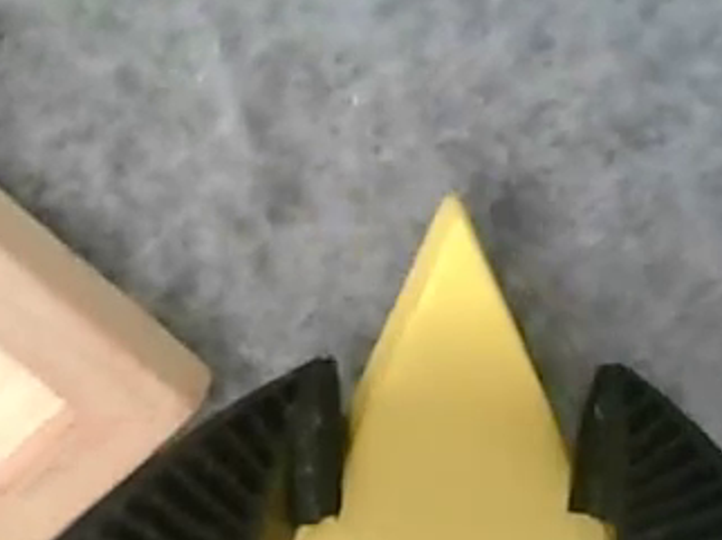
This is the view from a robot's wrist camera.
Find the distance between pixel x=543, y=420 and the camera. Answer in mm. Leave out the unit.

113

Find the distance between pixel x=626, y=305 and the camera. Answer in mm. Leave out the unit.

120

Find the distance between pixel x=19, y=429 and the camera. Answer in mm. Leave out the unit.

126

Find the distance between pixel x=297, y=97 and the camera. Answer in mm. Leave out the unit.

110

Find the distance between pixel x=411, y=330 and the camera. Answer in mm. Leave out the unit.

110

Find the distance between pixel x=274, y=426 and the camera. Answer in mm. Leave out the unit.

113

